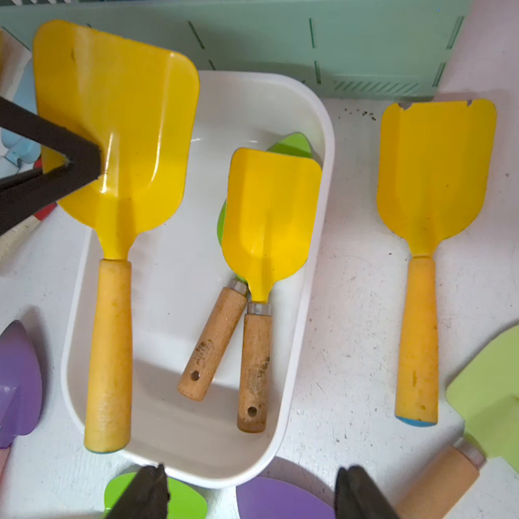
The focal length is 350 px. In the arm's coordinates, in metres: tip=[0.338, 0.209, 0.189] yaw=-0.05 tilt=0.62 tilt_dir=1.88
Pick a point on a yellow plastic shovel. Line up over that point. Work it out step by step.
Yellow plastic shovel: at (437, 138)
Spot straight below the gripper: (317, 386)
Offset right in the image ≈ 0.087 m
Offset up in the image ≈ 0.167 m
Image right, in the arm's axes = (cos(yaw), sin(yaw)) = (cos(-0.05), sin(-0.05)) = (0.999, -0.050)
Image up, in the arm's axes = (-sin(yaw), cos(yaw)) = (0.050, 0.999)
Move = offset right × image right + offset up × image up = 0.087 × (0.999, -0.050) + 0.167 × (0.050, 0.999) = (0.095, 0.162) m
Goal = tip + move = (0.338, 0.209) + (0.095, 0.162) = (0.433, 0.371) m
Distance to move = √(0.095² + 0.162²) = 0.188 m
Lined up to begin with (within 0.02 m)? 0.188 ≥ 0.02, so no
